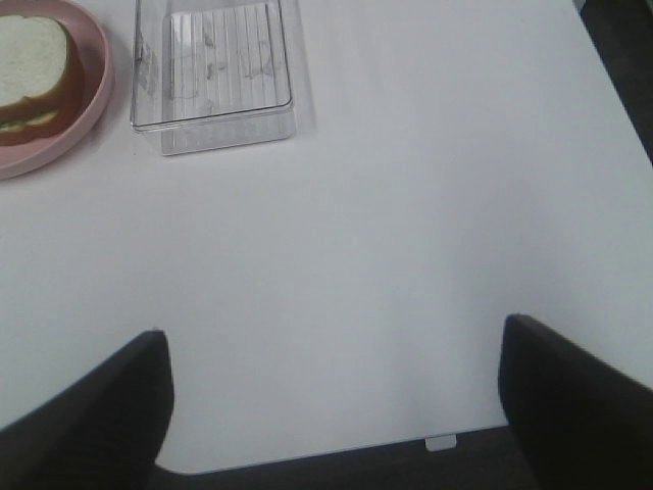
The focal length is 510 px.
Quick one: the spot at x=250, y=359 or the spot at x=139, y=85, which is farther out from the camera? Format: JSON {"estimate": "spot at x=139, y=85"}
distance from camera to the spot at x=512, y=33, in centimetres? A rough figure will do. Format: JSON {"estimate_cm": 49}
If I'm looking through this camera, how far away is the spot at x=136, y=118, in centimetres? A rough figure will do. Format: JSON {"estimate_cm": 42}
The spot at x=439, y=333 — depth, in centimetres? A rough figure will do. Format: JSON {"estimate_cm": 37}
